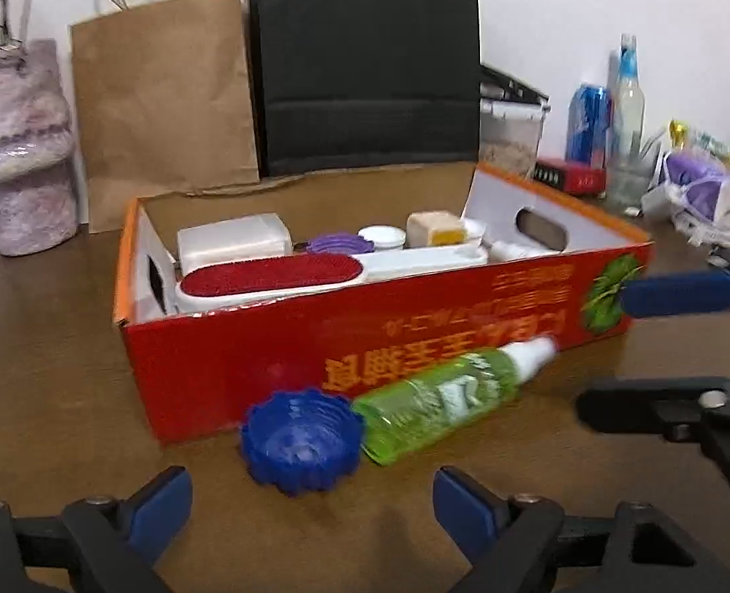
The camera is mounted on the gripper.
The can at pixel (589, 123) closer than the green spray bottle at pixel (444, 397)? no
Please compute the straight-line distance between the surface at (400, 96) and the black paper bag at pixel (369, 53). 6.1 cm
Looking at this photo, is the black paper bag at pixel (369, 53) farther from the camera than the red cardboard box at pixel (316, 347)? yes
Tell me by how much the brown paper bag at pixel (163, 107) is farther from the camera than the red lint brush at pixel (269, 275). 17.0 cm
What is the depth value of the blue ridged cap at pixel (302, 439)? 20.2 cm
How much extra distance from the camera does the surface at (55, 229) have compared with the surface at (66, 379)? 22.0 cm
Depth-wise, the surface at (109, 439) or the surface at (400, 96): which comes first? the surface at (109, 439)
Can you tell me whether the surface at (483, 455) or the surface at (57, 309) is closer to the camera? the surface at (483, 455)
